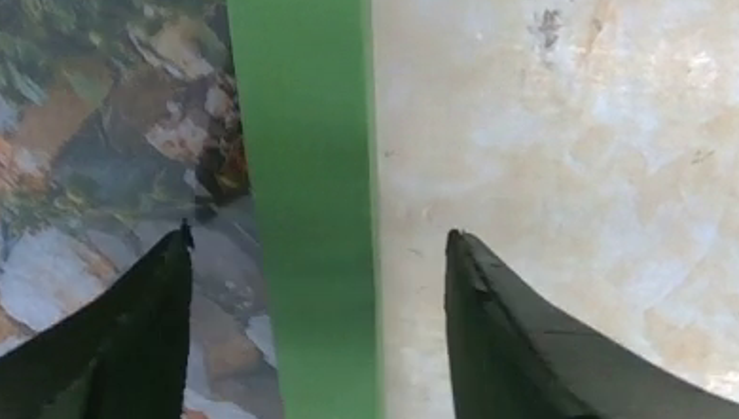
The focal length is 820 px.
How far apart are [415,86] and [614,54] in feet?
0.181

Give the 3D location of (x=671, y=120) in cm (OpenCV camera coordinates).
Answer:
(8.4, -2.5, 23.1)

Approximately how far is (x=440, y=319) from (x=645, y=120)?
0.272ft

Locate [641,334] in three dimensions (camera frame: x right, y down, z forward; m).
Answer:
(0.080, 0.036, 0.249)

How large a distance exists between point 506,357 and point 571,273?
0.138 meters

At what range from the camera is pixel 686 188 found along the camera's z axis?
236 millimetres

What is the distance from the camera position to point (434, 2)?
226mm

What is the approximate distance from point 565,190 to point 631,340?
5.0 centimetres

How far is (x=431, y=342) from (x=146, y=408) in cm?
14.5

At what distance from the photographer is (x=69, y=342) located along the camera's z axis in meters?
0.095

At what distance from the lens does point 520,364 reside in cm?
10.6

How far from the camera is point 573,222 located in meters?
0.241

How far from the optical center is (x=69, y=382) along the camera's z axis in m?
0.083

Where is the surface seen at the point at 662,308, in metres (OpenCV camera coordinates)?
(0.085, 0.028, 0.246)

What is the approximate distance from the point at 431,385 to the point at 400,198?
0.199ft

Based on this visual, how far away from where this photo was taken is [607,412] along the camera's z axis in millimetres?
79

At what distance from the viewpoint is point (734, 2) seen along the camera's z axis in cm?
22.1

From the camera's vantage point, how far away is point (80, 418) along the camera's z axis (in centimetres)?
8.6
